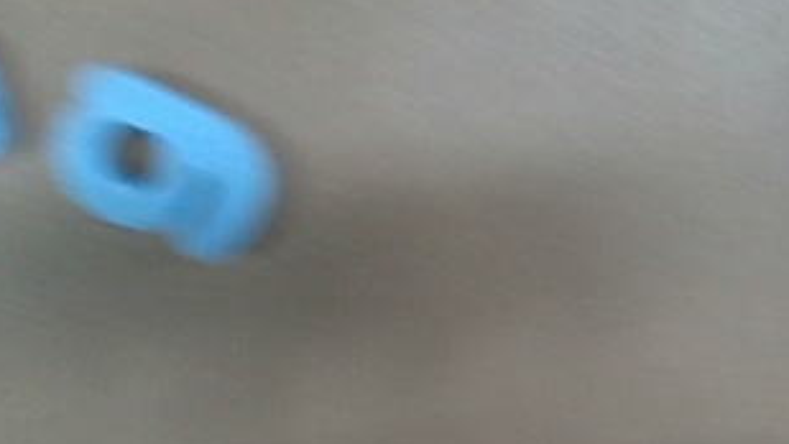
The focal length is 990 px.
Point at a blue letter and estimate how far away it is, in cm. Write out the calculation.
Position in the image: (205, 190)
Edge pixels: (135, 227), (194, 100)
Size in the image = sqrt((194 - 135)^2 + (227 - 100)^2) = 140 px
Physical size: about 2.4 cm
Distance = focal length * physical size / size in the image = 990 * 2.4 / 140 = 17.0 cm
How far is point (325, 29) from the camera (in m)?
0.167
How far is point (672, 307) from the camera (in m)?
0.171
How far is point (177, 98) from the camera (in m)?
0.162
